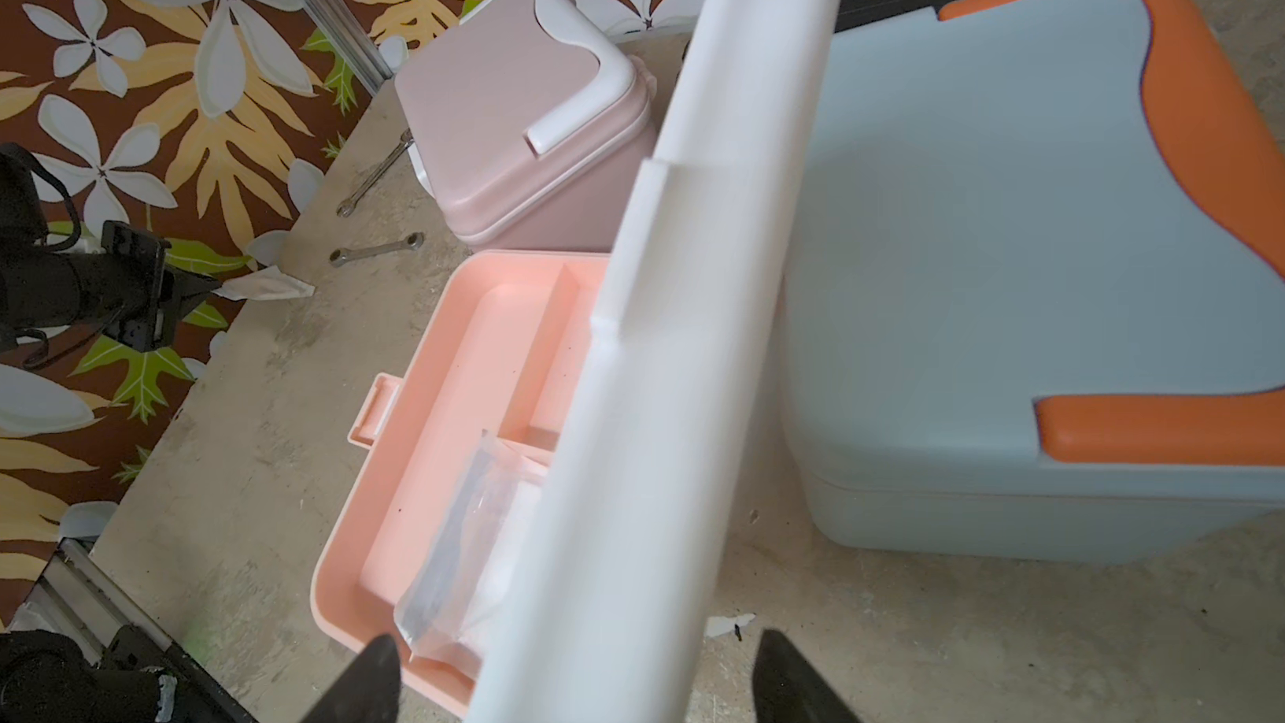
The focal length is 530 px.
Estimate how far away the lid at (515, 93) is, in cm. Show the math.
Real size ≈ 14.6 cm
Edge pixels: (423, 165), (598, 30)
Size in the image = sqrt((598 - 423)^2 + (165 - 30)^2) = 221 px
Distance = focal length * real size / size in the image = 530 * 14.6 / 221 = 35.0 cm
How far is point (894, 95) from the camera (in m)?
0.236
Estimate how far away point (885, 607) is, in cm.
28.4
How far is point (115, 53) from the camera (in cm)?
60.4
